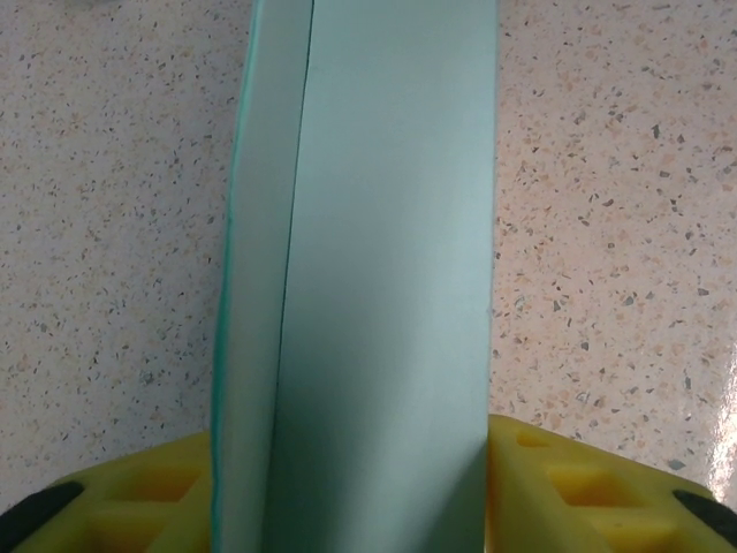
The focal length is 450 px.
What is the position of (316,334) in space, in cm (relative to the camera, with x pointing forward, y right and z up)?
(7.9, -0.9, -1.0)

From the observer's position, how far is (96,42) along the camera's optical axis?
10.25 inches

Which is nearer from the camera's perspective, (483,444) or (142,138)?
(483,444)

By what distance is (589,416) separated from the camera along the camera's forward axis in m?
0.164

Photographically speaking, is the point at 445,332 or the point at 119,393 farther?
the point at 119,393

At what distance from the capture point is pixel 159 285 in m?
0.221

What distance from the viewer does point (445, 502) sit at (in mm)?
77

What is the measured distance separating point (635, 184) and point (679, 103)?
0.122ft

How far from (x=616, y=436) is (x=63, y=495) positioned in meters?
0.167

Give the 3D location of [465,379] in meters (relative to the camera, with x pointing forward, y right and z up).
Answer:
(0.080, 0.017, -0.018)

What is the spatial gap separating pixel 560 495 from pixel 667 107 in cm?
17.4

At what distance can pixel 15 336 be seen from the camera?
23.8 cm

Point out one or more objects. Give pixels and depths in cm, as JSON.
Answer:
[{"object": "paper box", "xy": [380, 230], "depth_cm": 8.2}]

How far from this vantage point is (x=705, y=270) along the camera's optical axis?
0.162m

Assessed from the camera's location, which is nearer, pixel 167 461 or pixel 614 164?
pixel 167 461

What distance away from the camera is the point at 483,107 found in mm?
86

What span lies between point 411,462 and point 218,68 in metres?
0.229

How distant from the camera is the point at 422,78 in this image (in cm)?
8.7
